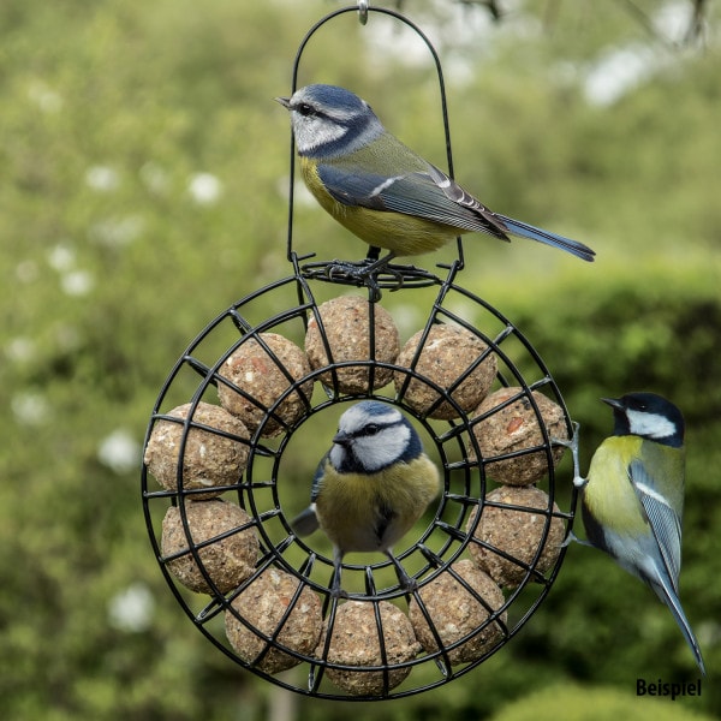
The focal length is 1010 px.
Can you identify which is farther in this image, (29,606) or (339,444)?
(29,606)

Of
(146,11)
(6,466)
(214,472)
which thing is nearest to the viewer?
(214,472)

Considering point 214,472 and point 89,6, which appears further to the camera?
point 89,6

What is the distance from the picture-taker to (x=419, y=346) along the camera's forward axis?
212cm

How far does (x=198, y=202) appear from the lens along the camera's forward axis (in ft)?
15.8

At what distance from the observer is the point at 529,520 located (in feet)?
7.22

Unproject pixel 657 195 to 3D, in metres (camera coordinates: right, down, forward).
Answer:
(3.17, -1.76, 10.77)

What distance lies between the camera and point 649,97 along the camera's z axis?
11.2 m

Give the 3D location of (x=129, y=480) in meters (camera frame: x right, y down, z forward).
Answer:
(-1.15, 0.60, 5.02)

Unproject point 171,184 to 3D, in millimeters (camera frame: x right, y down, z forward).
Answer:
(-946, -880, 5039)

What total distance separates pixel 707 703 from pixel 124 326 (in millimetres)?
3670

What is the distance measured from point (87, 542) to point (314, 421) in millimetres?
1291

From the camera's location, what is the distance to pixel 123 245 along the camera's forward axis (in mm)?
4887

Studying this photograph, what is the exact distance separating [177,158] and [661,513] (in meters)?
3.60

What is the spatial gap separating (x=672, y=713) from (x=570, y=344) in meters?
1.80

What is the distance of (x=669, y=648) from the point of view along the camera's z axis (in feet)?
17.5

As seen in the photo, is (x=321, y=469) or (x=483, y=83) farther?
(x=483, y=83)

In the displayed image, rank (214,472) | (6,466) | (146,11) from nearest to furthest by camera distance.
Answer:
1. (214,472)
2. (6,466)
3. (146,11)

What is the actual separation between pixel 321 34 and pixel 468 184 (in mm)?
2248

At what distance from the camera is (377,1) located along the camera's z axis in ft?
22.9

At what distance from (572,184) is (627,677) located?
6.94m

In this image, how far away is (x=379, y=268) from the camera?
2170mm

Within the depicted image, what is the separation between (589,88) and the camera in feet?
38.8
